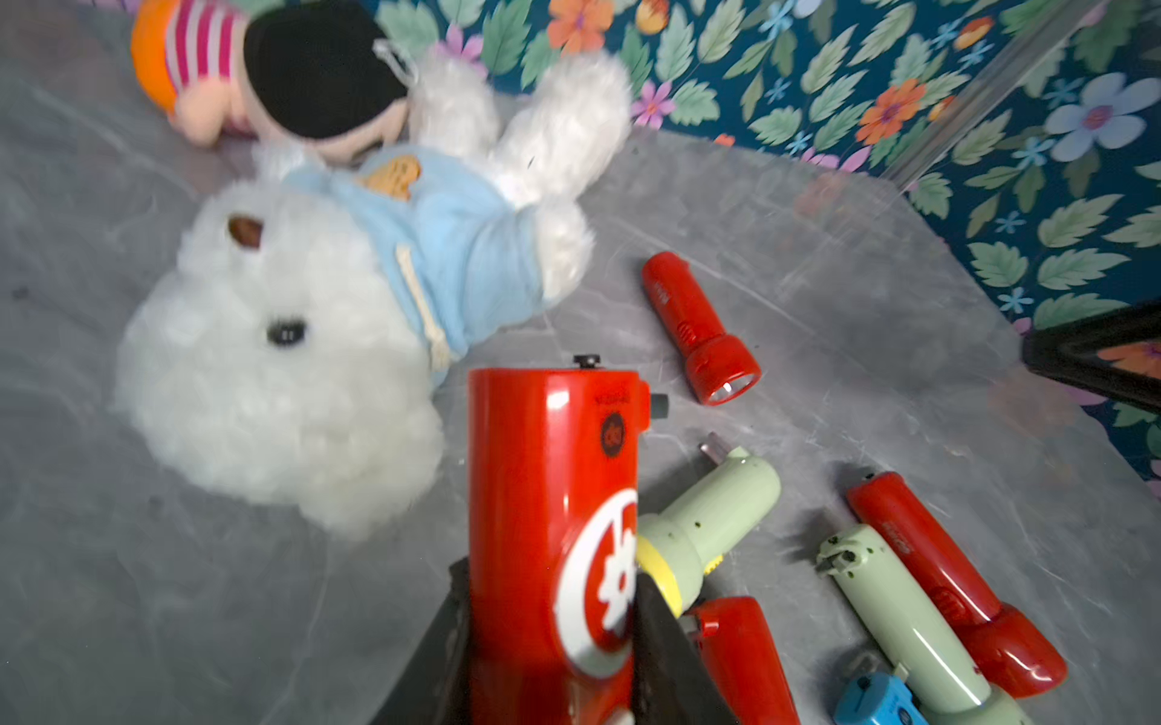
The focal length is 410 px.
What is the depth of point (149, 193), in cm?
25.8
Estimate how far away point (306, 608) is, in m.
0.178
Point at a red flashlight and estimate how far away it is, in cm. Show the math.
Position in the image: (723, 371)
Edges: (663, 252), (735, 397)
Apparent size = sqrt((735 - 663)**2 + (397 - 252)**2) = 162 px
Real size ~ 12.0 cm
Distance from the camera = focal length * real size / apparent size = 410 * 12.0 / 162 = 30.4 cm
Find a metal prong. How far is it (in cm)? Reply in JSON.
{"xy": [715, 449], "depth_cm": 28.5}
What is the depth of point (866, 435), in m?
0.339
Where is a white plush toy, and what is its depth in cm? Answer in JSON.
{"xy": [340, 280], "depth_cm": 16.2}
